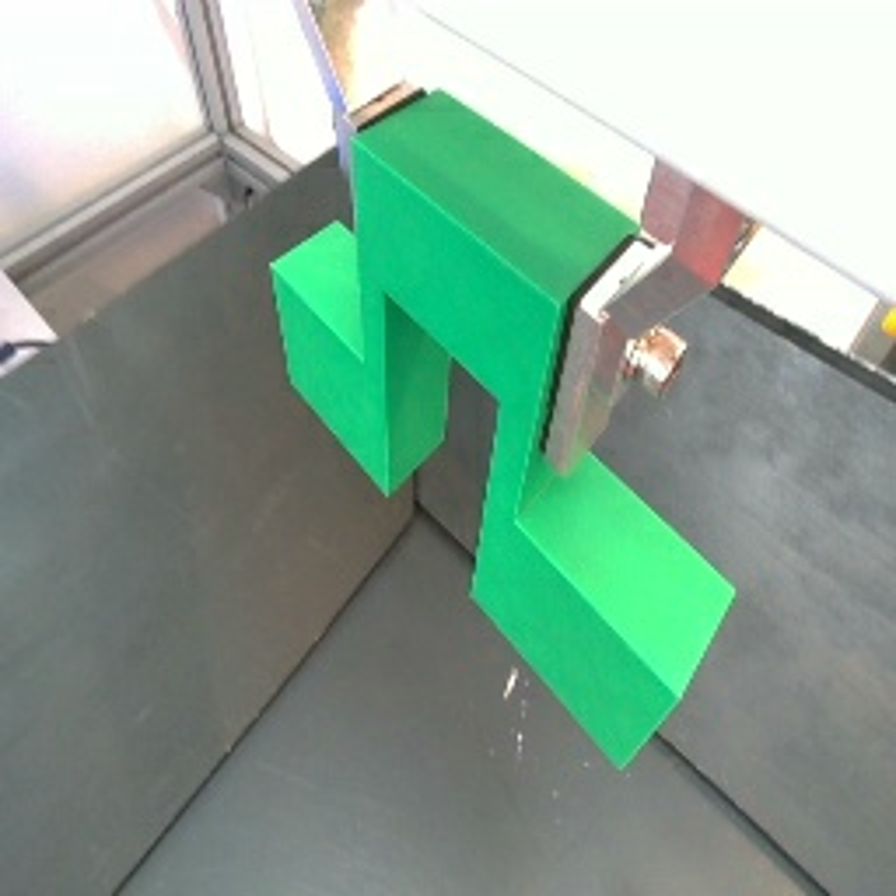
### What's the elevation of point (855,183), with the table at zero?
13.1 inches.

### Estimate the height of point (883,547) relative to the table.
4.4 inches.

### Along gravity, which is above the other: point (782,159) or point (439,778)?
Point (782,159).

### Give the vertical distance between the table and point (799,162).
13.1 inches.

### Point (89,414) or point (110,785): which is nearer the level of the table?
Point (110,785).

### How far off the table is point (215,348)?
5.1 inches.

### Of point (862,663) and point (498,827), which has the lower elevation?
Point (498,827).

